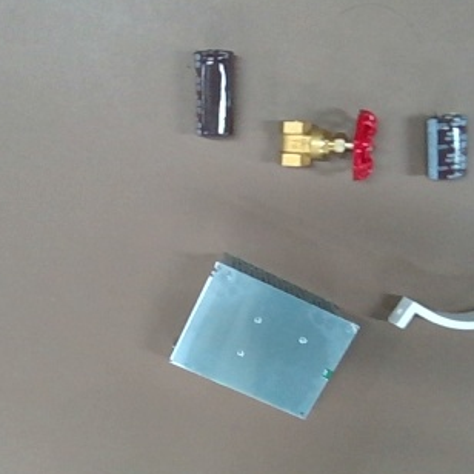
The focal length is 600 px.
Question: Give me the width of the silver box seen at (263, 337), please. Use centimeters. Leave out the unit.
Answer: 12.9

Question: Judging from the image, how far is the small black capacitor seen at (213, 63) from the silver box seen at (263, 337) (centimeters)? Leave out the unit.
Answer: 21.7

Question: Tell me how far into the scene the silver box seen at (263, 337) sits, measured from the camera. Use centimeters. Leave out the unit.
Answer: 49.6

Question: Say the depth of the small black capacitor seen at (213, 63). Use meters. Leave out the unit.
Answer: 0.440

